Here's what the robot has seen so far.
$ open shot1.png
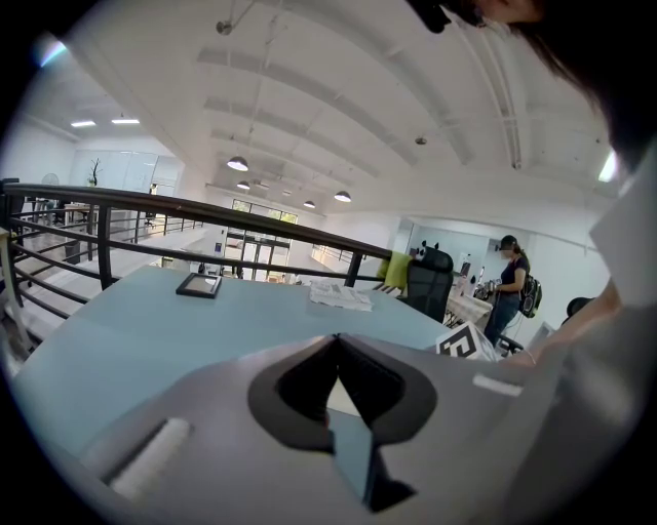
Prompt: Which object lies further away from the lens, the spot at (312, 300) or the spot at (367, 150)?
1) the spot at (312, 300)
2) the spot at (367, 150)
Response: 2) the spot at (367, 150)

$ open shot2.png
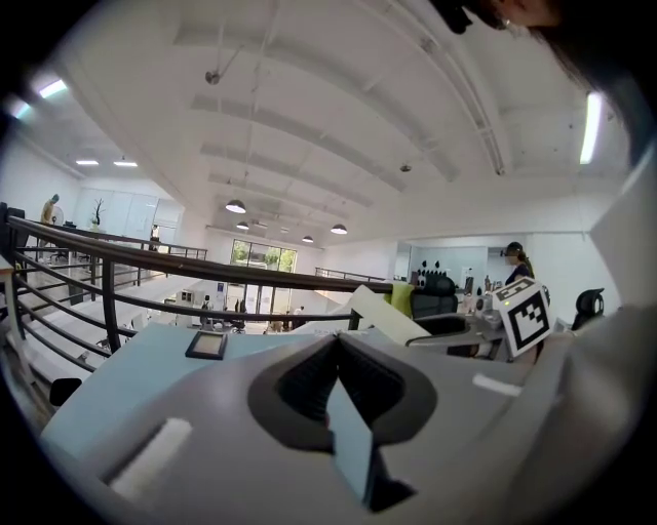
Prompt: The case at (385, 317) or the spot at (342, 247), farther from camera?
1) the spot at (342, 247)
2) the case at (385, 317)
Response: 1) the spot at (342, 247)

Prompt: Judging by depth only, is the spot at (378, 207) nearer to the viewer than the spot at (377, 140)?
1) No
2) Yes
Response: 1) No

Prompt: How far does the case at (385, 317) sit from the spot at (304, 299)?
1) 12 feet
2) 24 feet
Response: 2) 24 feet

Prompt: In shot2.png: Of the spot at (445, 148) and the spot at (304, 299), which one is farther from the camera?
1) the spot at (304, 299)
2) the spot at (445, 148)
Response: 1) the spot at (304, 299)

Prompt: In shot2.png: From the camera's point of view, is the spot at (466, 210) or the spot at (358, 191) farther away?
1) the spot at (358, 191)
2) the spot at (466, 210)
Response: 1) the spot at (358, 191)

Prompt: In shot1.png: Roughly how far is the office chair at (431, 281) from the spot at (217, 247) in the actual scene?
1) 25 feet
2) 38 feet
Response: 1) 25 feet

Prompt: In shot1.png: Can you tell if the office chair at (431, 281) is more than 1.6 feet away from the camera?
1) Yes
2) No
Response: 1) Yes

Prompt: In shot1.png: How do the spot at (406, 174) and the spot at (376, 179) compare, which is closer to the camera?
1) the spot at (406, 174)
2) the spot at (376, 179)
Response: 1) the spot at (406, 174)

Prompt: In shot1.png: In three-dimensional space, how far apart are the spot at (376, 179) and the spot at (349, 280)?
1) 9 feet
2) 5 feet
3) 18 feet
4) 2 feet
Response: 3) 18 feet

